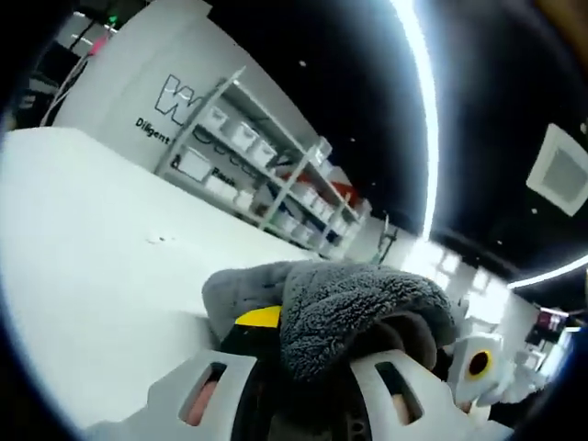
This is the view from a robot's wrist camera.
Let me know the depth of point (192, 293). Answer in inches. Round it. It's roughly 8 inches from the lens.
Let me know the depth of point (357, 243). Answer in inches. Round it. It's roughly 231 inches from the lens.
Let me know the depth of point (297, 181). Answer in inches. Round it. It's roughly 136 inches from the lens.
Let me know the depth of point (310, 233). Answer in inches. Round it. It's roughly 141 inches from the lens.
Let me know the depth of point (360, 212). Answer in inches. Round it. It's roughly 213 inches from the lens.
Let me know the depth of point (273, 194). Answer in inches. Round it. It's roughly 132 inches from the lens.
